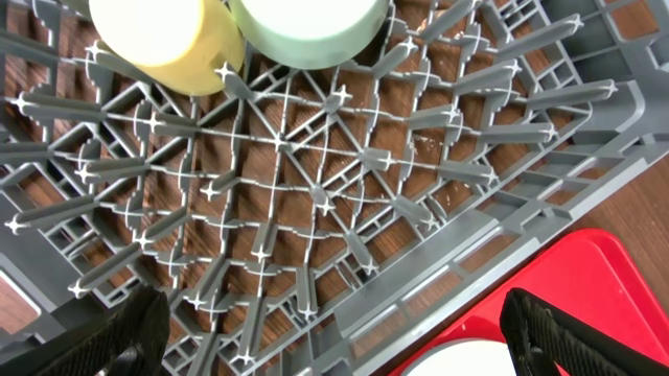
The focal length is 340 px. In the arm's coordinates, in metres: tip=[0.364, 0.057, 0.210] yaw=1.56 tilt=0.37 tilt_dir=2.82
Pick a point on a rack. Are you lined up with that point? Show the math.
Rack: pixel (313, 198)
Spot straight below the gripper: (305, 200)
Error right in the image: about 0.006 m
Error up in the image: about 0.006 m
Image right, in the arm's axes = (cos(yaw), sin(yaw)) = (cos(1.56), sin(1.56)) = (0.011, 1.000)
Image up, in the arm's axes = (-sin(yaw), cos(yaw)) = (-1.000, 0.011)
Move = error right * image right + error up * image up = 0.006 * (0.011, 1.000) + 0.006 * (-1.000, 0.011) = (-0.006, 0.006) m
Target = tip + move = (0.364, 0.057) + (-0.006, 0.006) = (0.358, 0.063) m
Distance to move = sqrt((-0.006)^2 + 0.006^2) = 0.008 m
Lined up (within 0.02 m)? 0.008 < 0.02, so yes
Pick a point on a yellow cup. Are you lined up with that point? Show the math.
Yellow cup: pixel (157, 38)
Spot straight below the gripper: (305, 200)
Error right in the image: about -0.082 m
Error up in the image: about 0.103 m
Image right, in the arm's axes = (cos(yaw), sin(yaw)) = (cos(1.56), sin(1.56)) = (0.011, 1.000)
Image up, in the arm's axes = (-sin(yaw), cos(yaw)) = (-1.000, 0.011)
Move = error right * image right + error up * image up = -0.082 * (0.011, 1.000) + 0.103 * (-1.000, 0.011) = (-0.104, -0.081) m
Target = tip + move = (0.364, 0.057) + (-0.104, -0.081) = (0.260, -0.024) m
Distance to move = sqrt((-0.104)^2 + (-0.081)^2) = 0.132 m
Lined up (within 0.02 m)? 0.132 >= 0.02, so no
